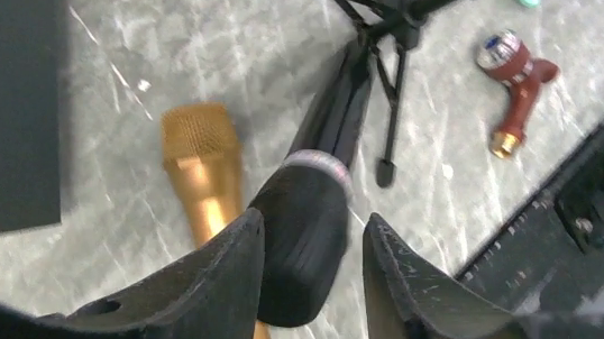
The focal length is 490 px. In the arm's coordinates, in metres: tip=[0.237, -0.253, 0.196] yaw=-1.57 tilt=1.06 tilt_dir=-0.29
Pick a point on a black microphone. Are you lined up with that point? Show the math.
Black microphone: pixel (303, 197)
Spot straight below the gripper: (274, 218)
Gap right in the image ≈ 0.014 m
Gap up in the image ≈ 0.009 m
Image right, in the arm's axes = (cos(yaw), sin(yaw)) = (cos(-1.57), sin(-1.57)) = (0.001, -1.000)
Image up, in the arm's axes = (-sin(yaw), cos(yaw)) = (1.000, 0.001)
Move = gap right * image right + gap up * image up = 0.014 * (0.001, -1.000) + 0.009 * (1.000, 0.001) = (0.009, -0.014) m
Target = tip + move = (0.237, -0.253) + (0.009, -0.014) = (0.246, -0.267) m
Distance to move = sqrt(0.009^2 + (-0.014)^2) = 0.017 m
Lined up (within 0.02 m)? 0.017 < 0.02, so yes
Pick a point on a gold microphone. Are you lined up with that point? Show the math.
Gold microphone: pixel (200, 140)
Spot straight below the gripper: (274, 218)
Gap right in the image ≈ -0.008 m
Gap up in the image ≈ 0.042 m
Image right, in the arm's axes = (cos(yaw), sin(yaw)) = (cos(-1.57), sin(-1.57)) = (0.001, -1.000)
Image up, in the arm's axes = (-sin(yaw), cos(yaw)) = (1.000, 0.001)
Move = gap right * image right + gap up * image up = -0.008 * (0.001, -1.000) + 0.042 * (1.000, 0.001) = (0.042, 0.008) m
Target = tip + move = (0.237, -0.253) + (0.042, 0.008) = (0.279, -0.245) m
Distance to move = sqrt(0.042^2 + 0.008^2) = 0.043 m
Lined up (within 0.02 m)? 0.043 >= 0.02, so no
